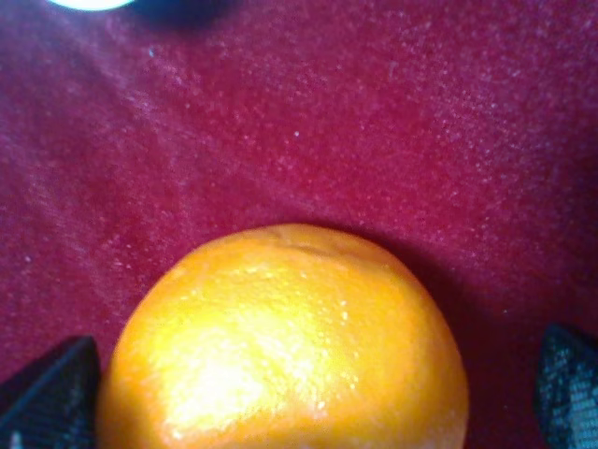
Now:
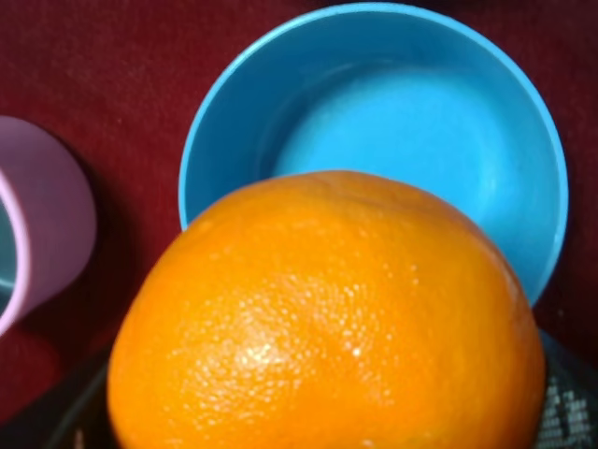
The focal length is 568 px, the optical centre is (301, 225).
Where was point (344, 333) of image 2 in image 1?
moved
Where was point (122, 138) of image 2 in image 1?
out of view
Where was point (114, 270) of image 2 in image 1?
out of view
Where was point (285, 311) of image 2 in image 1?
moved
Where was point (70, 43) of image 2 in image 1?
out of view
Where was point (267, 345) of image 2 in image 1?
moved
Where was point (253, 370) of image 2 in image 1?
moved
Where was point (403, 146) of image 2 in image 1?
out of view
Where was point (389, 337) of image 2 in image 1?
moved
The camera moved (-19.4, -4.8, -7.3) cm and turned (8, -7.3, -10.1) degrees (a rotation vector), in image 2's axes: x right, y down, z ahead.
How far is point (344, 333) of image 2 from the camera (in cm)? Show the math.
In image 1: it moved, so can't triangulate
Depth by eye ~ 7.3 cm
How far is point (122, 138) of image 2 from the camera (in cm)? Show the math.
In image 1: out of view, so can't triangulate
Depth by eye ~ 23.6 cm
